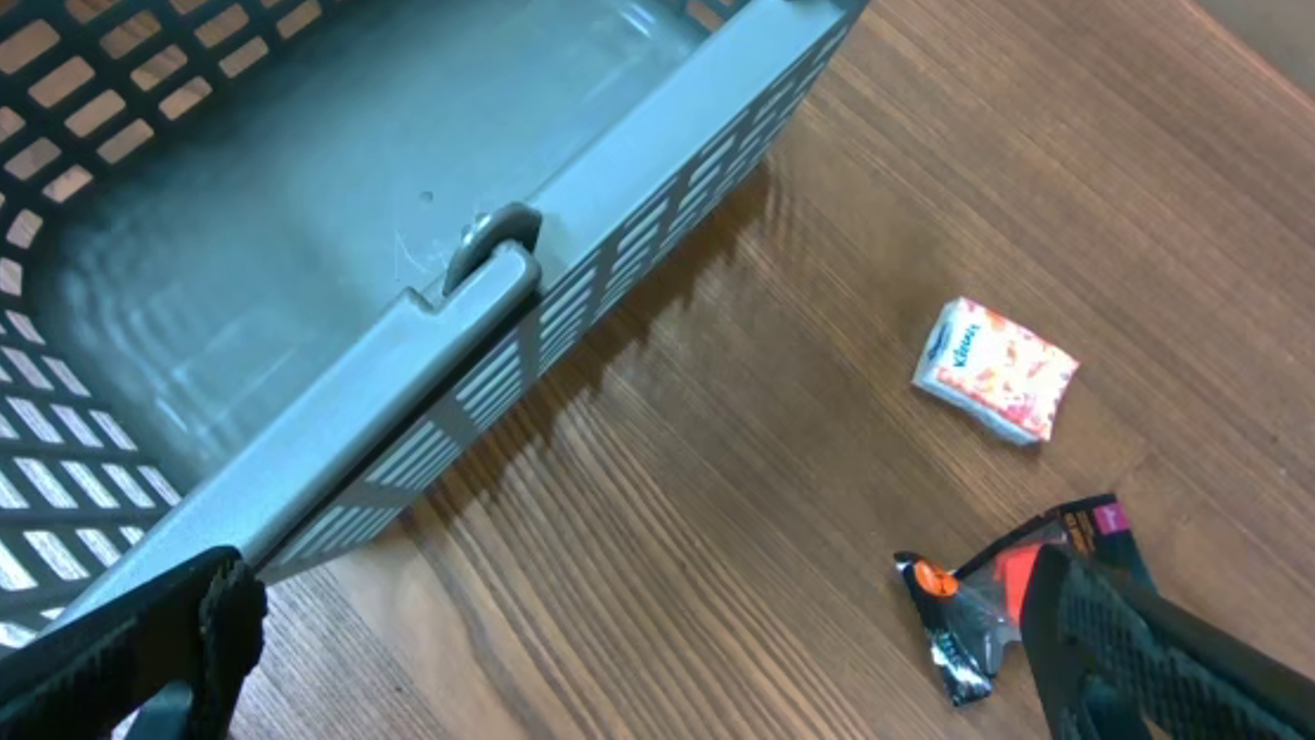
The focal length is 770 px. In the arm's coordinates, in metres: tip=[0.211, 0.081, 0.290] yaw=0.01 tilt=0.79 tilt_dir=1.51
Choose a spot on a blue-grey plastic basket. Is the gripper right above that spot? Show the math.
Blue-grey plastic basket: pixel (318, 133)
Where the gripper would land: (591, 581)
Gap right in the picture ≈ -0.156 m
Gap up in the picture ≈ 0.227 m
Picture right, in the arm's axes = (cos(yaw), sin(yaw)) = (cos(0.01), sin(0.01)) = (1.000, 0.010)
Picture up, in the arm's axes = (-sin(yaw), cos(yaw)) = (-0.010, 1.000)
Move = gap right · picture right + gap up · picture up = -0.156 · (1.000, 0.010) + 0.227 · (-0.010, 1.000) = (-0.158, 0.225) m
New position = tip + move = (0.211, 0.081) + (-0.158, 0.225) = (0.053, 0.306) m
Distance to move = √((-0.158)² + 0.225²) = 0.275 m
Lined up (within 0.02 m)? 0.275 ≥ 0.02, so no
